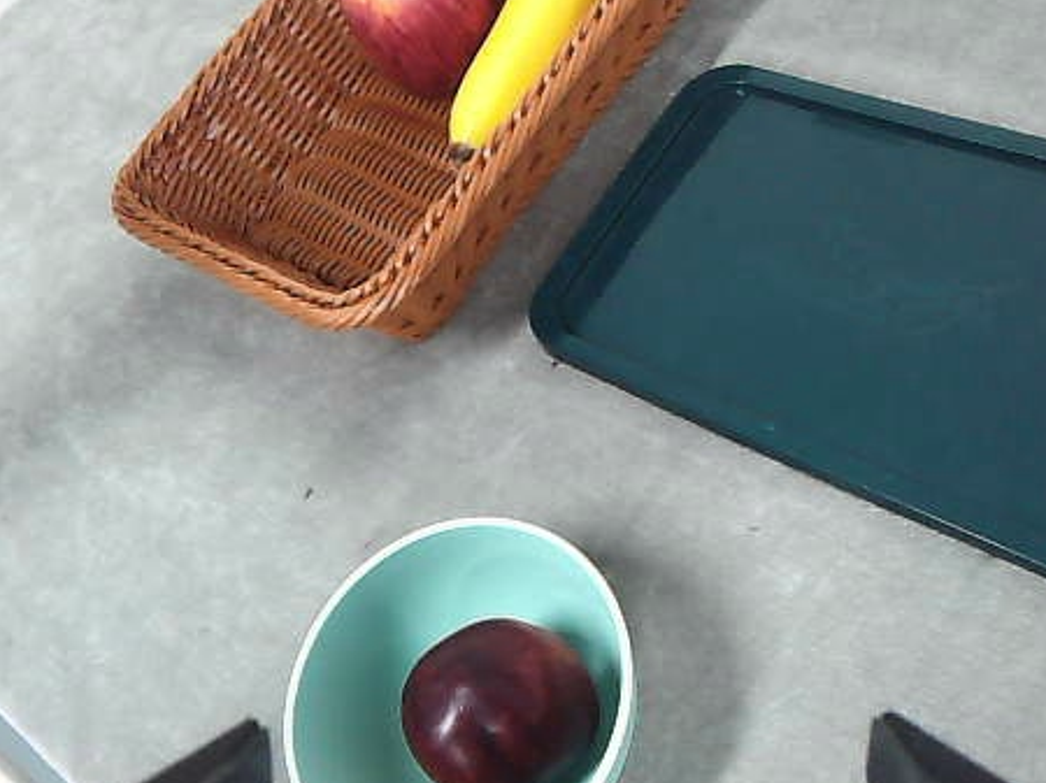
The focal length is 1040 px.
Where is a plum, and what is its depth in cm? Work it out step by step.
Location: (498, 714)
Edges: (421, 764), (583, 663)
Apparent span = √((583 - 421)² + (764 - 663)²) = 191 px
Actual span ≈ 6.0 cm
Depth = focal length · actual span / apparent span = 1040 · 6.0 / 191 = 32.7 cm
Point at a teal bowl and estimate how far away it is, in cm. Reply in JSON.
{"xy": [347, 737], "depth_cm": 35.5}
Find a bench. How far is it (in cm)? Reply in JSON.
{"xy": [89, 479], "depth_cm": 50.5}
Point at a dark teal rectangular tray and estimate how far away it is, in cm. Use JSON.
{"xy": [923, 319], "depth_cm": 39.6}
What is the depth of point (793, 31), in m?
0.49
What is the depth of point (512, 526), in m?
0.35
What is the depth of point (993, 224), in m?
0.40
